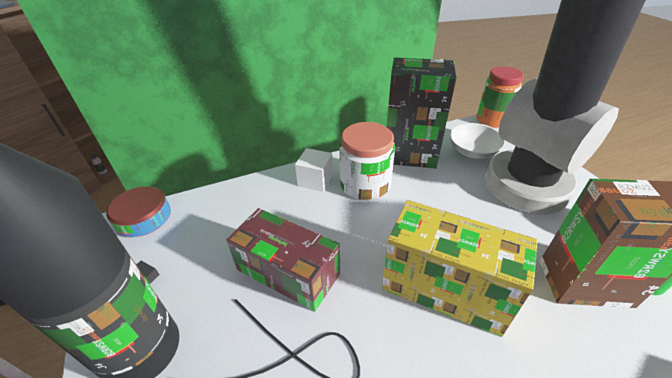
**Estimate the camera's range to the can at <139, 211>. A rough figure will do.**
53cm

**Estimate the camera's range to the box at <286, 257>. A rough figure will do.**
42cm

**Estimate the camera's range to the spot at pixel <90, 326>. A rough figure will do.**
30cm

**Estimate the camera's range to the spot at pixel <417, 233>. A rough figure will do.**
40cm

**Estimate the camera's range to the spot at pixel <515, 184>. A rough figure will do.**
56cm

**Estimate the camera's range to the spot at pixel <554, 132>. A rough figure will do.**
48cm

